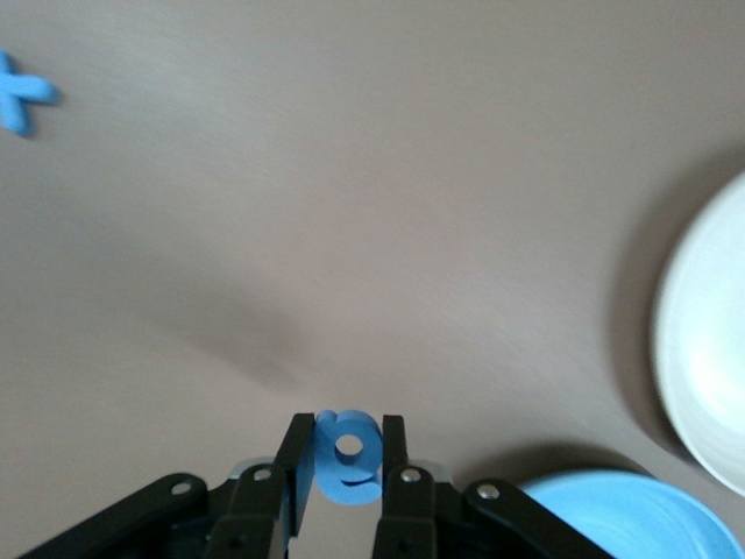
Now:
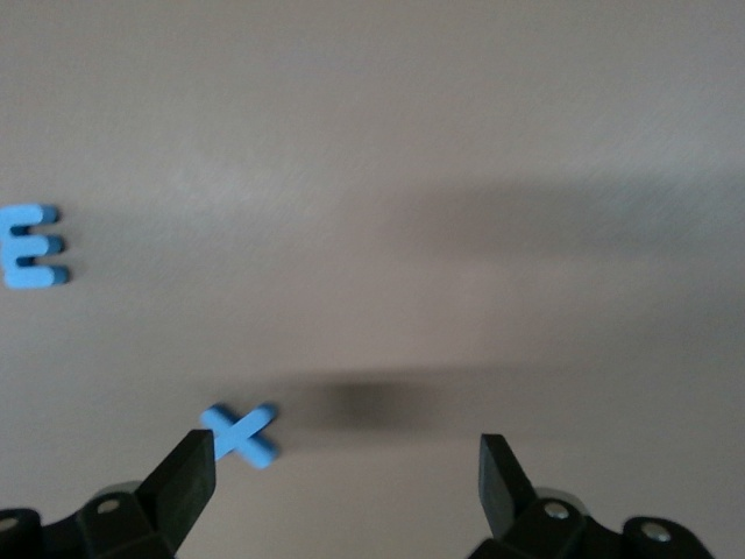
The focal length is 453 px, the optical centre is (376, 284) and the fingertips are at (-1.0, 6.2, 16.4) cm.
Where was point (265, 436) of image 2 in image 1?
[31, 109]
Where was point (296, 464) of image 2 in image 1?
[43, 155]
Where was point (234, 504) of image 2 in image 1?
out of view
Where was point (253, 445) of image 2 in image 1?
[12, 104]
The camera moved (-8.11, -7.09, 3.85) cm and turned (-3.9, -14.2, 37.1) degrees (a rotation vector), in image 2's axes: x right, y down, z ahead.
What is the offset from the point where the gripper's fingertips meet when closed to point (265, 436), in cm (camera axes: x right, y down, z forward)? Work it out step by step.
Match in image 1: (31, 109)
Lens distortion: small
Without the rotation = (31, 109) rotated by (3.9, 14.2, -37.1) degrees = (138, 284)
Disparity in y = 284 - 436 = -152 px
Pixels from centre = 284 - 284 = 0 px
Depth = (focal length * move down - pixels from centre * move ahead) / disparity = (453 * (-7.09) - 0 * 3.85) / (-152) = (-3211.77 - 0) / (-152) = -3211.77 / (-152) = 21.1 cm
Right of the camera = (x - centre x) * depth / focal length = (265 - 376) * 21.1 / 453 = -5.2 cm
Down from the camera = (y - centre y) * depth / focal length = (436 - 284) * 21.1 / 453 = 7.1 cm
From the fingertips = (right, down, depth) - fingertips = (-5.2, 7.1, 21.1) - (-1.0, 6.2, 16.4) = (-4.2, 0.9, 4.7) cm
If I closed now, would that point be between the fingertips? no
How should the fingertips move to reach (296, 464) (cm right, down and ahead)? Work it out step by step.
Match in image 1: (43, 155)
Lens distortion: small
Without the rotation = (43, 155) rotated by (3.9, 14.2, -37.1) degrees = (168, 310)
Disparity in y = 310 - 464 = -154 px
Pixels from centre = 310 - 284 = 26 px
Depth = (focal length * move down - pixels from centre * move ahead) / disparity = (453 * (-7.09) - 26 * 3.85) / (-154) = (-3211.77 - 100.1) / (-154) = -3311.87 / (-154) = 21.5 cm
Right of the camera = (x - centre x) * depth / focal length = (296 - 376) * 21.5 / 453 = -3.8 cm
Down from the camera = (y - centre y) * depth / focal length = (464 - 284) * 21.5 / 453 = 8.5 cm
From the fingertips = (right, down, depth) - fingertips = (-3.8, 8.5, 21.5) - (-1.0, 6.2, 16.4) = (-2.8, 2.3, 5.1) cm
If I closed now, would that point be between the fingertips? no
